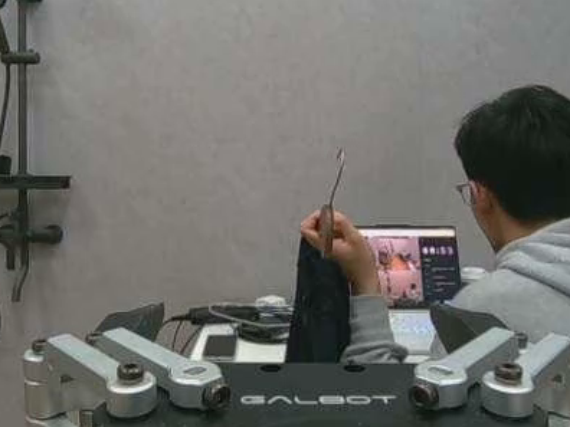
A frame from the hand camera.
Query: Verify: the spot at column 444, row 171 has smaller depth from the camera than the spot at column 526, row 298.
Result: no
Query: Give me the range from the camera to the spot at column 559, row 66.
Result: approximately 1.69m
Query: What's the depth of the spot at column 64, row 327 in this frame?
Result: approximately 1.74m
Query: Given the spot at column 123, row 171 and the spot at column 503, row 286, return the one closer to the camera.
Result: the spot at column 503, row 286
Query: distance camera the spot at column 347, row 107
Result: approximately 1.69m
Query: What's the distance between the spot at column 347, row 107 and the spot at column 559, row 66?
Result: approximately 0.65m
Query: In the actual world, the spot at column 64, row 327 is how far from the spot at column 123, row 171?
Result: approximately 0.52m
